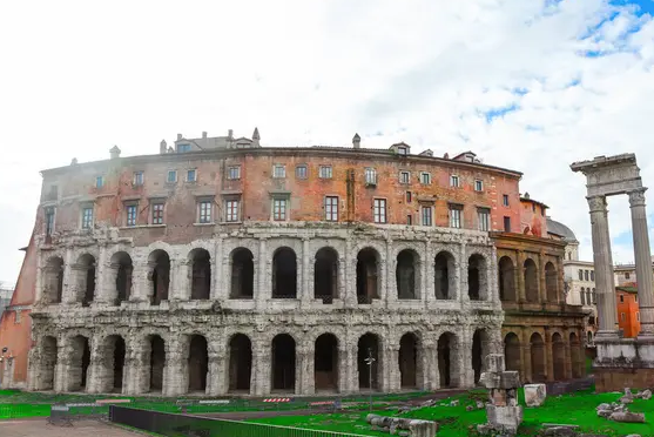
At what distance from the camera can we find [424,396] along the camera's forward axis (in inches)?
1357

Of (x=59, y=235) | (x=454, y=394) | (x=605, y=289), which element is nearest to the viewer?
(x=605, y=289)

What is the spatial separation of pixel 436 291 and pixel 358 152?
39.9ft

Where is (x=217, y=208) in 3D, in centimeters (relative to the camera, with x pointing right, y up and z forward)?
(-727, 67, 3776)

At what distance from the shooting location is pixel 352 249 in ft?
121

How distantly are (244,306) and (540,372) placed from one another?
933 inches

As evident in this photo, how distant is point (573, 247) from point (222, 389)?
58.8 meters

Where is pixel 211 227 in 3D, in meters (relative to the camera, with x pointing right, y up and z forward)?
(-7.62, -0.58, 37.61)

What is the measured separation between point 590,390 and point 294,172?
72.5 ft

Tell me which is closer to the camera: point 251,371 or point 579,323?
point 251,371

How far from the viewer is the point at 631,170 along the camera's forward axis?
97.2ft

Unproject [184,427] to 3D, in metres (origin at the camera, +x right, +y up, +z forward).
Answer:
(-4.71, -6.91, 18.82)

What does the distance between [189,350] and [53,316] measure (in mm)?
10398

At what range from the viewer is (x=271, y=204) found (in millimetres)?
37571

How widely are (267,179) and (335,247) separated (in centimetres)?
647

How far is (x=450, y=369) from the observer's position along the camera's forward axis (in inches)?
1558

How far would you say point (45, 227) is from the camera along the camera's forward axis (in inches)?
1702

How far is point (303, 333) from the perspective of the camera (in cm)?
3575

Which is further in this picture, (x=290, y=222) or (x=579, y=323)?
(x=579, y=323)

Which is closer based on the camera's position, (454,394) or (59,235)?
(454,394)

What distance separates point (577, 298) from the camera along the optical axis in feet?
231

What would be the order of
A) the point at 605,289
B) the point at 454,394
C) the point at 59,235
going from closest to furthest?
the point at 605,289
the point at 454,394
the point at 59,235

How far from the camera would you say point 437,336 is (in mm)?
37968
